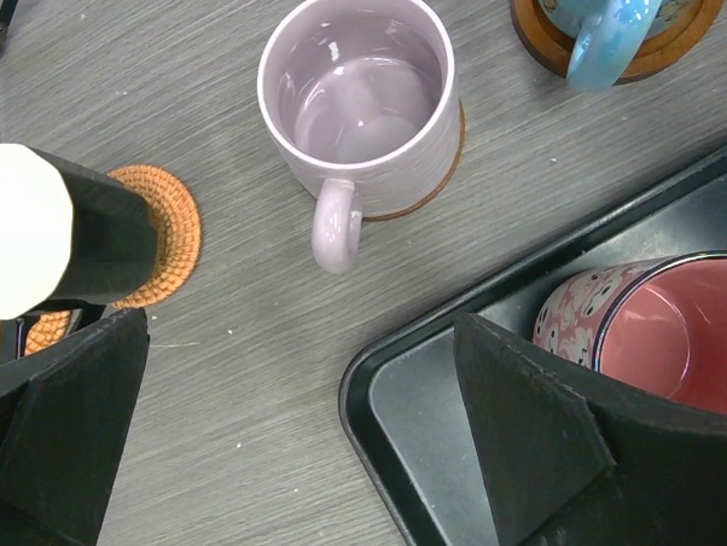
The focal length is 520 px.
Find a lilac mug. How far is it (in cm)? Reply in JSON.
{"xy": [359, 105], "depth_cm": 32.0}
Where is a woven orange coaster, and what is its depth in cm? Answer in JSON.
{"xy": [167, 196], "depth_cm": 35.1}
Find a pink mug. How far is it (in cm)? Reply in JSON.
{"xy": [693, 325], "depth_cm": 26.4}
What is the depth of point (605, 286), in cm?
20.8
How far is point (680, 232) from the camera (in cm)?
28.6
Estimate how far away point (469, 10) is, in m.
0.320
